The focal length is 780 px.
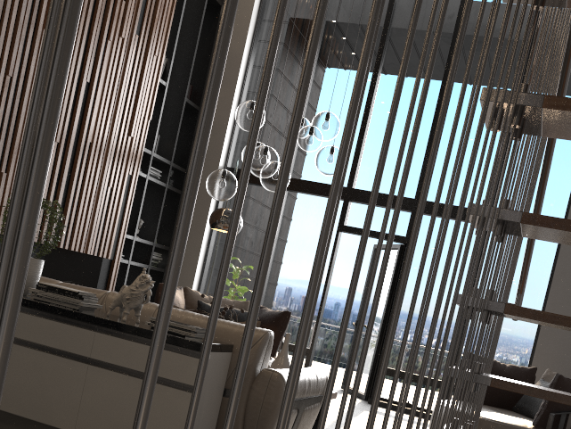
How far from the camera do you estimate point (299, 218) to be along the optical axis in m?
10.1

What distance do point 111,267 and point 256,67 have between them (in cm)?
349

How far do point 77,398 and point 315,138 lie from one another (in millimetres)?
2750

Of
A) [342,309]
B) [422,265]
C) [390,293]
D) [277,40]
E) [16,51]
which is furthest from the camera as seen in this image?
[342,309]

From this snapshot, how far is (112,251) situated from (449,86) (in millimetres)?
7994

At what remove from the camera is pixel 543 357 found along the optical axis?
28.3 ft

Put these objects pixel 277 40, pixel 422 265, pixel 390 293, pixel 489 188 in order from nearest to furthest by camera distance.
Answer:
pixel 277 40
pixel 422 265
pixel 489 188
pixel 390 293

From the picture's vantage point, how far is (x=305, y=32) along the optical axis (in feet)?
34.4

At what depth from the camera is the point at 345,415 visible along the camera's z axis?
24.9 feet

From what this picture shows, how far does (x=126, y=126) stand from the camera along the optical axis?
28.0 ft

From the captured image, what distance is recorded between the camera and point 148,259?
9.80 meters

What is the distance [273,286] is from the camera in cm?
1003

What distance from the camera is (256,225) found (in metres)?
10.2

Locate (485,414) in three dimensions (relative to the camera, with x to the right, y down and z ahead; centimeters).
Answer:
(176, 175, 673)

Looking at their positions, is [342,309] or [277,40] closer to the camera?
[277,40]

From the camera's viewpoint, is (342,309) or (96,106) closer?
(96,106)

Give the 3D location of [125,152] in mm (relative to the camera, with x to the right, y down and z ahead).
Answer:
(-1729, -657, 8584)

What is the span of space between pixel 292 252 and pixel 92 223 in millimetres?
2830

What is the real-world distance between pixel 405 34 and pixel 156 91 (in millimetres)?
3203

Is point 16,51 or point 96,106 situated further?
point 96,106

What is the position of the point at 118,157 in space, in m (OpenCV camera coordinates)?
(-1.78, -0.60, 8.50)

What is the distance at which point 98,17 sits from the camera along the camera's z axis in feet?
25.5

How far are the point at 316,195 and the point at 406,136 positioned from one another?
9.02m
